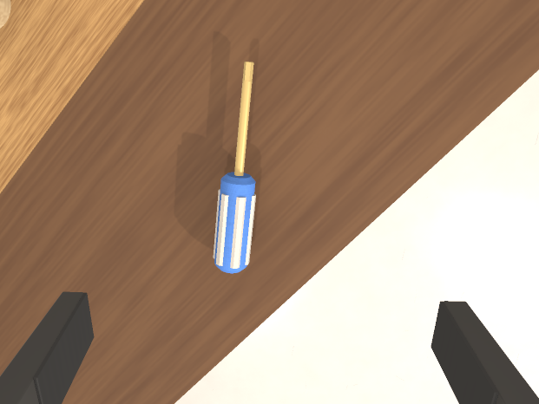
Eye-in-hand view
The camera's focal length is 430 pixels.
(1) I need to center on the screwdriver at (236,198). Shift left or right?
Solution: left
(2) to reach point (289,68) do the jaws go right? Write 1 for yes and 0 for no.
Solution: 1
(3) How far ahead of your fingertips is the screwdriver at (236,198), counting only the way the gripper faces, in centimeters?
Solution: 12.6
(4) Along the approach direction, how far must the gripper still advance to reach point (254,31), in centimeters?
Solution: 15.9
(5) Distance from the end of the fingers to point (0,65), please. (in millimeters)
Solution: 233
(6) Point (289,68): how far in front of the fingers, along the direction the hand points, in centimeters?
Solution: 15.4
